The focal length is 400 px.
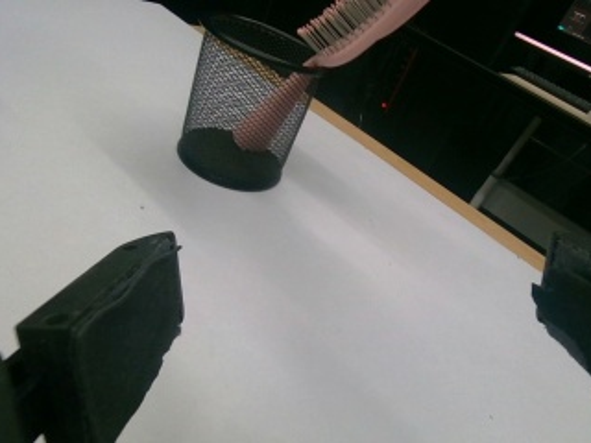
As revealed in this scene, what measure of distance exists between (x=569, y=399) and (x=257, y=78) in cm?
28.5

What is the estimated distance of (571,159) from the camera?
149.9 cm

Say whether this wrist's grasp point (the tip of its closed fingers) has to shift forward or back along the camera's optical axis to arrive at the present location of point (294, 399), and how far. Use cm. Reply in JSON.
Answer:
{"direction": "forward", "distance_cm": 6.9}

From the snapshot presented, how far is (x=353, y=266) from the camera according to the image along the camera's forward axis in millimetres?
272

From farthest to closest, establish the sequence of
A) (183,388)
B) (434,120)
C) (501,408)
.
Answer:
(434,120) > (501,408) > (183,388)

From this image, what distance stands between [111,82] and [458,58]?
0.931 m

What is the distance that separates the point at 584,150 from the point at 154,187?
1.735 metres

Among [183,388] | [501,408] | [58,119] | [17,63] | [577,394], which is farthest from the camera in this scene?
[17,63]

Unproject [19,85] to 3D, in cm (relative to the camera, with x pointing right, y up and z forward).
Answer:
(-19.5, 9.7, 29.9)

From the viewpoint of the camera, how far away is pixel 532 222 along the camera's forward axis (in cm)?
155.8

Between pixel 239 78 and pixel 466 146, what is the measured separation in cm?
155.2

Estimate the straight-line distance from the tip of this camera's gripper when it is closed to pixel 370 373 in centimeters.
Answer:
12.0

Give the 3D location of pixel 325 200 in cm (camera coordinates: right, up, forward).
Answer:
(2.6, 1.8, 33.1)

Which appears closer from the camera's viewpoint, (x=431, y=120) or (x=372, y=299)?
(x=372, y=299)

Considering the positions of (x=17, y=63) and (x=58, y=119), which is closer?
(x=58, y=119)

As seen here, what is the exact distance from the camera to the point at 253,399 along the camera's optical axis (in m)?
0.174

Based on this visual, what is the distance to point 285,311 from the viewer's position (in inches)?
8.64

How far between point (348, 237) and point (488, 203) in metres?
1.544

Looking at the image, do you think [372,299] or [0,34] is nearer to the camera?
[372,299]

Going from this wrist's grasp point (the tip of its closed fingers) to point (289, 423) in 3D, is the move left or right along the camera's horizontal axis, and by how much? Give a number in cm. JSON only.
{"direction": "left", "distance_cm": 2.0}

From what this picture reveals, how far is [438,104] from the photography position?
1.721m

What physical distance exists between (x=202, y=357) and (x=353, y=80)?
1587 millimetres

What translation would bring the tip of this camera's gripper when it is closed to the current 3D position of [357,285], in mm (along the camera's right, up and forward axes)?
(23, -33, 146)

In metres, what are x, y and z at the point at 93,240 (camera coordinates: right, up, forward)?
(-0.102, -0.010, 0.211)

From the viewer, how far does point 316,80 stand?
0.271m

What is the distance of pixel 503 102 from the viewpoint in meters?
1.473

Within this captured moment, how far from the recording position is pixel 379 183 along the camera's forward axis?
0.393 m
